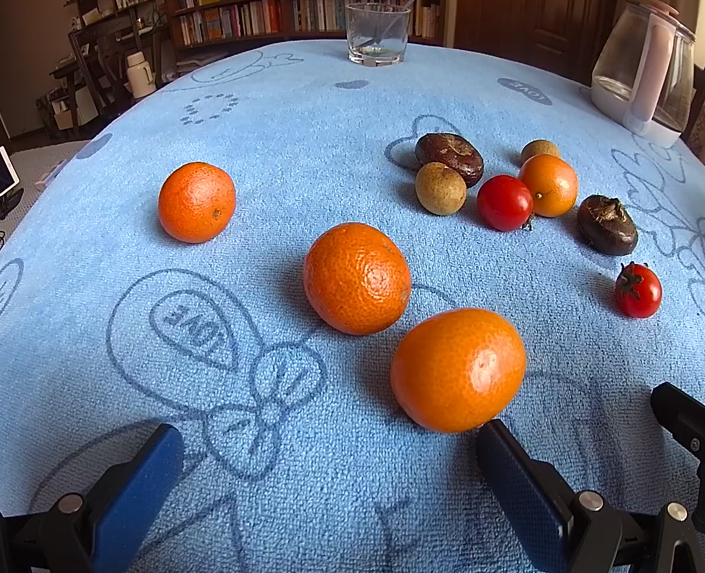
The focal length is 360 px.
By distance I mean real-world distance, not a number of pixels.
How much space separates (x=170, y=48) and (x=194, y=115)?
233.1cm

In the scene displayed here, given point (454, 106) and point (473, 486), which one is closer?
point (473, 486)

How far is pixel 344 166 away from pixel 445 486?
0.18 meters

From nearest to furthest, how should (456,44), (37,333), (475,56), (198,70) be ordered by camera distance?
(37,333) < (198,70) < (475,56) < (456,44)

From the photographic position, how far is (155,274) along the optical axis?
15.0cm

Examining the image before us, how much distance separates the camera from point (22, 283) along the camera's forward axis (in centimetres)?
13.8

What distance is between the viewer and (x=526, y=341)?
5.20 inches

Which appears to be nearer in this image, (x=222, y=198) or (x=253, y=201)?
(x=222, y=198)

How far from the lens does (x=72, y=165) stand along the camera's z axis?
0.22 metres

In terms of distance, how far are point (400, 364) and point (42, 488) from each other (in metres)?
0.14

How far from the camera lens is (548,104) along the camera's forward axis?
1.042ft

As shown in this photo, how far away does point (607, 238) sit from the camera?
161 millimetres

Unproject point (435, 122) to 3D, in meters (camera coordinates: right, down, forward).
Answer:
(0.064, -0.126, 0.250)

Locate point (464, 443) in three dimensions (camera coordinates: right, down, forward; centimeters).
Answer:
(3.7, 4.9, 10.4)

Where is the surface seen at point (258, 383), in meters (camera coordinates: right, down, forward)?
(-0.032, 0.033, 0.117)

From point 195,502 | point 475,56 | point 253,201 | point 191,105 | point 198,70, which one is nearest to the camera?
point 195,502

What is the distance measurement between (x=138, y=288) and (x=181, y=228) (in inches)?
1.34

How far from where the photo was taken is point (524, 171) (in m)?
0.18

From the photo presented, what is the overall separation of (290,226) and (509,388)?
12.2cm

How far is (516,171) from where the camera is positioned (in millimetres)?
218

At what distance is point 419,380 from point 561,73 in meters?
2.14

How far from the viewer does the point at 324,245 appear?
4.65 inches
